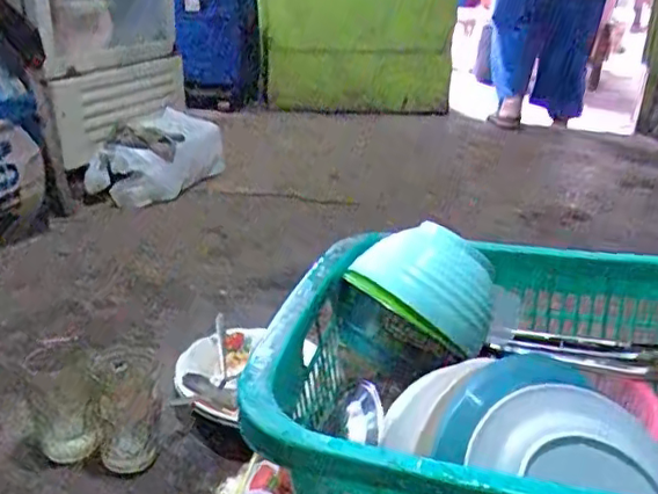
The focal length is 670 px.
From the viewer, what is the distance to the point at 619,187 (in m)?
2.166

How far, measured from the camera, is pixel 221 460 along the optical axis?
78.1 centimetres

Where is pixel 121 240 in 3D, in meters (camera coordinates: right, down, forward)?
(-0.449, -0.014, 1.444)

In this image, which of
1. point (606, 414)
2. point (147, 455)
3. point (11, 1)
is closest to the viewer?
point (606, 414)

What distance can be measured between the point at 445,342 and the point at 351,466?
0.672ft

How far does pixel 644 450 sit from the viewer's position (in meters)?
0.562

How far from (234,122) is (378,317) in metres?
1.595

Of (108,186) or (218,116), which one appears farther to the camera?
(218,116)

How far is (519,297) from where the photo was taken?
0.784 meters

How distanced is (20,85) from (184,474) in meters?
0.902

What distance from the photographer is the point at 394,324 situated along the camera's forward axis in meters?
0.634

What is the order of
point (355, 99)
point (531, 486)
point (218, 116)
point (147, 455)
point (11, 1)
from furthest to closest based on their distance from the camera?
point (218, 116), point (355, 99), point (11, 1), point (147, 455), point (531, 486)

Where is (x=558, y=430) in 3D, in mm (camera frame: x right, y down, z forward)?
(173, 138, 503)

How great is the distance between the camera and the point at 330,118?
201.3 centimetres

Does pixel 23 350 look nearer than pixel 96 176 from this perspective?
Yes

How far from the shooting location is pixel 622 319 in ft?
2.516

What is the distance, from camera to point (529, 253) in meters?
0.742

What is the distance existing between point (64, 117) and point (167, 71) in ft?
1.086

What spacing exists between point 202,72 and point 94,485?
188.4 cm

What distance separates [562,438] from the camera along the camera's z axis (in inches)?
19.70

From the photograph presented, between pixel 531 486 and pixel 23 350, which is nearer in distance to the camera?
pixel 531 486

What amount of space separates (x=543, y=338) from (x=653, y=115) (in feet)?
4.615

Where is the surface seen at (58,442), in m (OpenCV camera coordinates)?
(-0.306, 0.221, 0.757)
